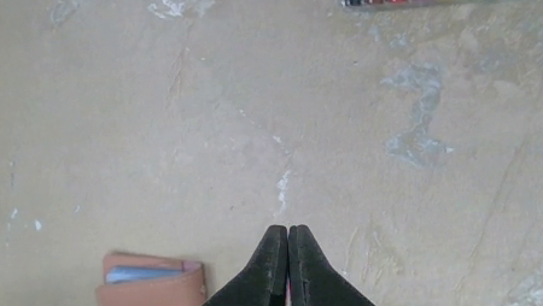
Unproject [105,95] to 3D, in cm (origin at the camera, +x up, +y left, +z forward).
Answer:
(3.8, 10.9, 35.4)

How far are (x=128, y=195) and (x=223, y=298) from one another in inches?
10.92

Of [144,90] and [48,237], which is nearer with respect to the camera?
[144,90]

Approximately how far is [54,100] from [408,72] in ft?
0.78

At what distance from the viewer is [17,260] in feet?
1.27

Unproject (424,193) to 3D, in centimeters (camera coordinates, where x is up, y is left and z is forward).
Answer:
(-2.3, -8.7, 29.3)

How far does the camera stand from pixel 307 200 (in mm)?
315

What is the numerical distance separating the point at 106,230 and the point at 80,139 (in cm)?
6.5

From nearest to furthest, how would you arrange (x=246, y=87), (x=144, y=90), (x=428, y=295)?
1. (x=428, y=295)
2. (x=246, y=87)
3. (x=144, y=90)

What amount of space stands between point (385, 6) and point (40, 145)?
25.1cm

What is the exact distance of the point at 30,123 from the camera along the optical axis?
1.228 feet

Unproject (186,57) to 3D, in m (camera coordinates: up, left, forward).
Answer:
(0.059, 0.053, 0.333)

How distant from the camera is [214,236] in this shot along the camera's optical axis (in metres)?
0.34

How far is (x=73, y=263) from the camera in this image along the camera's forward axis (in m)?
0.37

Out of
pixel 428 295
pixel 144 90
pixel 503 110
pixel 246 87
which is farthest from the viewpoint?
pixel 144 90

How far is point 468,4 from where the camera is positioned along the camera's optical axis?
27.8 cm

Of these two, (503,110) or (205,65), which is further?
(205,65)

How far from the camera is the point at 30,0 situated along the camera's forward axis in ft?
1.20

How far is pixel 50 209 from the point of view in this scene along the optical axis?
375 millimetres

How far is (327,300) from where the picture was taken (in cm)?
8.8

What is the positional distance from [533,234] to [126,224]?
10.00 inches

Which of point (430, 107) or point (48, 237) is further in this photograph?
point (48, 237)

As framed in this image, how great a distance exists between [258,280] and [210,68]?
0.24 meters
